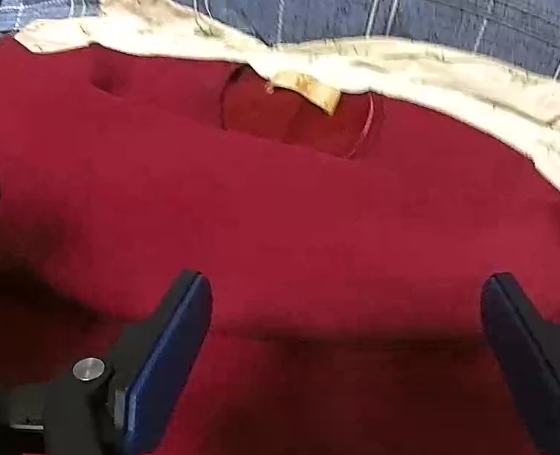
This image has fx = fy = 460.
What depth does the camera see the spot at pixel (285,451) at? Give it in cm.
I'd say 15.7 centimeters.
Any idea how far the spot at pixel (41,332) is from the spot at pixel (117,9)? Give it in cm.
They're about 27.7 centimeters apart.
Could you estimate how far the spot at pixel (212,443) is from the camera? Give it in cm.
The camera is 15.8 centimeters from the spot at pixel (212,443).
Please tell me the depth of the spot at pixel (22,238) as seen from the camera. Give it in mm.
Around 188 millimeters.
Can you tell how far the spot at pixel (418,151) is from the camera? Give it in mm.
It's 261 millimeters away.
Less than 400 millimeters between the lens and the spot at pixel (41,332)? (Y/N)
Y
